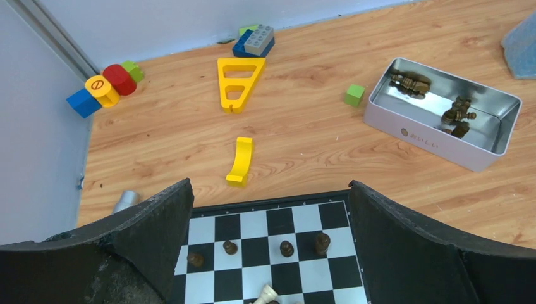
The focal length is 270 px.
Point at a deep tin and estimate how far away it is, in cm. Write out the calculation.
Pixel: (430, 140)
Edges: (428, 151), (454, 75)
Span in the image = √((454 − 428)² + (151 − 75)²) = 80 px
Actual span ≈ 12.8 cm
Distance from the camera = focal length × actual span ÷ span in the image = 270 × 12.8 ÷ 80 = 43.2 cm
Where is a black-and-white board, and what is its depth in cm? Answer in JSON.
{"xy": [251, 223], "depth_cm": 36.6}
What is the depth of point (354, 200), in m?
0.14
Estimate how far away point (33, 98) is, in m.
0.43
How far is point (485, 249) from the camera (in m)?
0.06
